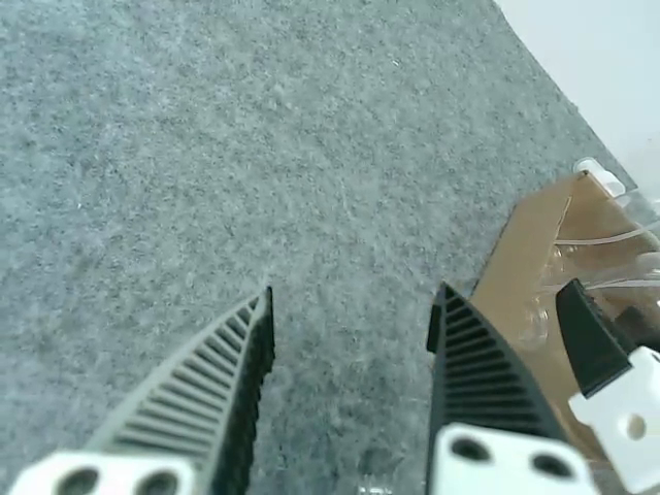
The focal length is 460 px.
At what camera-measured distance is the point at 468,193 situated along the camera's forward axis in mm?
318

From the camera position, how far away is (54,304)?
18.7 centimetres

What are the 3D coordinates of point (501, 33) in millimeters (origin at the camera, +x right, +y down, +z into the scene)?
(148, -191, 402)

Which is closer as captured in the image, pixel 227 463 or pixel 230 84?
pixel 227 463

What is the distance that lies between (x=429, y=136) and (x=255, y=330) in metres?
0.243

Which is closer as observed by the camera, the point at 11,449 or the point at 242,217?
the point at 11,449

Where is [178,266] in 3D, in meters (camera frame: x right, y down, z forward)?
(-0.069, 0.005, 0.213)

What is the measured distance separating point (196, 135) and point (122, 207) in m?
0.055

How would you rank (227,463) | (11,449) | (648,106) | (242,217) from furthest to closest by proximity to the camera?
(648,106) → (242,217) → (11,449) → (227,463)

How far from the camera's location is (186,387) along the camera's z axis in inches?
3.71

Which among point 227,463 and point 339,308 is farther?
point 339,308

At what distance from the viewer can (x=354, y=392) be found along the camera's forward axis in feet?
0.766

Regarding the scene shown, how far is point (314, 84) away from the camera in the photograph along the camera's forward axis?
0.286 m

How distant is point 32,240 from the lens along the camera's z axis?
0.625ft

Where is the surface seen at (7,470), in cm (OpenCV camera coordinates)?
(-11.5, 7.7, 16.5)

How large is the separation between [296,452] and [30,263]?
0.454ft

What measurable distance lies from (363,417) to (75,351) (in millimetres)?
133

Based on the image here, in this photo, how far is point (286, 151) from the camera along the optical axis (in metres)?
0.260

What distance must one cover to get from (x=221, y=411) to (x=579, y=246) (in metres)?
0.315

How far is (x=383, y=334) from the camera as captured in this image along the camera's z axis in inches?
9.92

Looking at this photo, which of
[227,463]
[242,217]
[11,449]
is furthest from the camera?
[242,217]

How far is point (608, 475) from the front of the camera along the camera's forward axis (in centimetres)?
23.5

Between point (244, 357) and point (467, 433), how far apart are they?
0.168 ft
